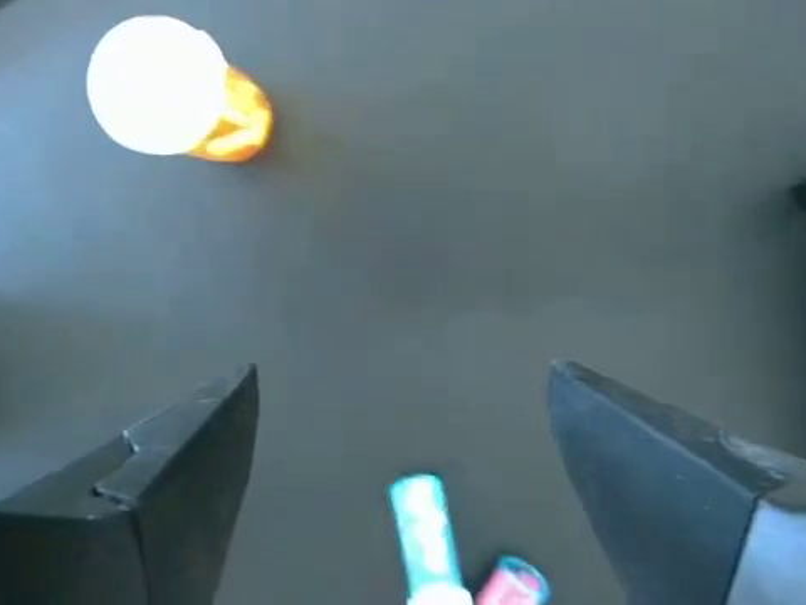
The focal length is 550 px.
What planar nudge makes the fingers point straight at the white cap at column 157, row 68? Tell me briefly.
Answer: 8.0cm left and 6.5cm up.
how far is the white cap at column 157, row 68 in front of gripper along the direction its pointing
Tell me briefly.
Answer: 9.9cm in the pointing direction.
